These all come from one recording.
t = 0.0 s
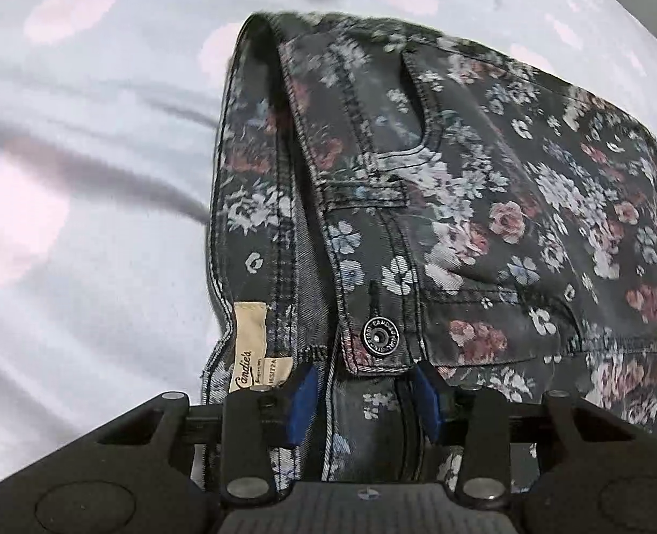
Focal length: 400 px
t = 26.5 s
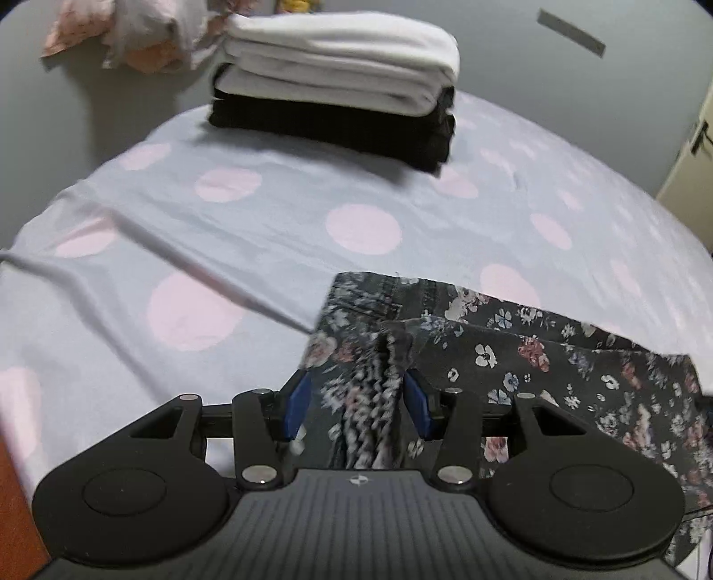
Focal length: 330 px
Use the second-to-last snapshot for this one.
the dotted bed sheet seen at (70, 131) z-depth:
15.7 cm
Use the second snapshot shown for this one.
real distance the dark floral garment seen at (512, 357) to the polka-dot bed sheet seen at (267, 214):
23.4 cm
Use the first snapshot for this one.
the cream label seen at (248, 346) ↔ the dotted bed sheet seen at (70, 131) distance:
13.8 cm
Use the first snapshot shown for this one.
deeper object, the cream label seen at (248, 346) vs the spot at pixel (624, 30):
the spot at pixel (624, 30)
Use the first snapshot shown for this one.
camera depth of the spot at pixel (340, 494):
5.9 cm
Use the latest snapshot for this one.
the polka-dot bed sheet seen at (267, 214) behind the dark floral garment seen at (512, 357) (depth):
8.1 cm
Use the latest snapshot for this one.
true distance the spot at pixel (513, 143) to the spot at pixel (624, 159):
137.0 cm
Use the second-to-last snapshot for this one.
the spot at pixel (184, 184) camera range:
16.6 cm
